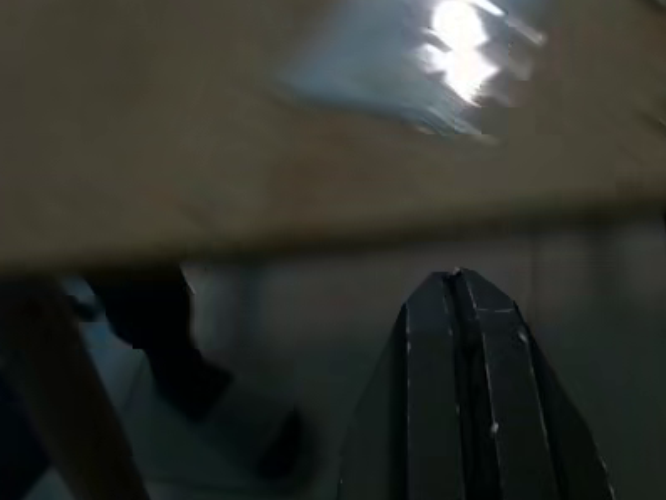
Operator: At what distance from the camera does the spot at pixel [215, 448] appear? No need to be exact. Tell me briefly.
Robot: 90 cm or so.
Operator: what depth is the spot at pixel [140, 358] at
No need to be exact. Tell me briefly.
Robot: Looks like 104 cm.
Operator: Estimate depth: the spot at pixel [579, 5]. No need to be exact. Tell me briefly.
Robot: 17 cm, roughly.
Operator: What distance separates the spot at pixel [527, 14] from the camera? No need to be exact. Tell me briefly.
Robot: 18 cm from the camera.
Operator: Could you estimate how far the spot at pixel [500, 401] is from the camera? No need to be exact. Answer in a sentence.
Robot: The depth is 7 cm.
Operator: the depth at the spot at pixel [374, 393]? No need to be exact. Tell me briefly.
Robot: Roughly 8 cm.
